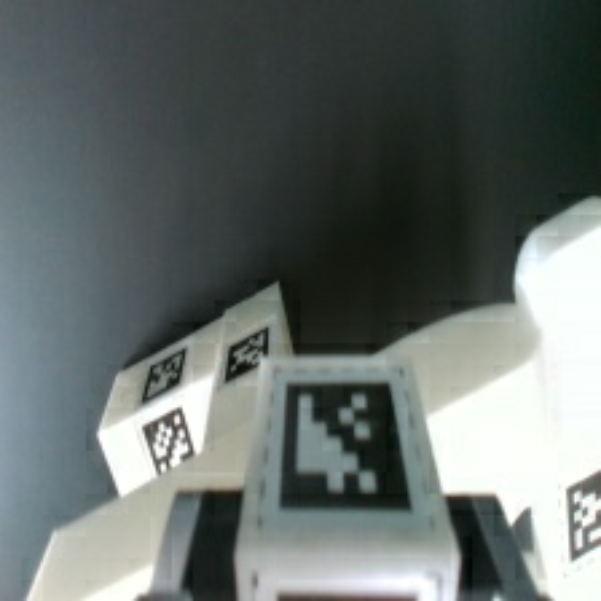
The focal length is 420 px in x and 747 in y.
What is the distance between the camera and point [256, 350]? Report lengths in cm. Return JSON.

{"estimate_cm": 19.0}

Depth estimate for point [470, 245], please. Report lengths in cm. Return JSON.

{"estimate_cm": 22.3}

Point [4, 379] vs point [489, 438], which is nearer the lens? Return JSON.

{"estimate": "point [489, 438]"}

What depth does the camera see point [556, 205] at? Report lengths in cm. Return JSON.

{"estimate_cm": 22.1}

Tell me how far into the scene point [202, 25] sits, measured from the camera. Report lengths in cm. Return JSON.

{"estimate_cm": 19.2}

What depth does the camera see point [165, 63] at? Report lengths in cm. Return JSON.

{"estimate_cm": 19.5}

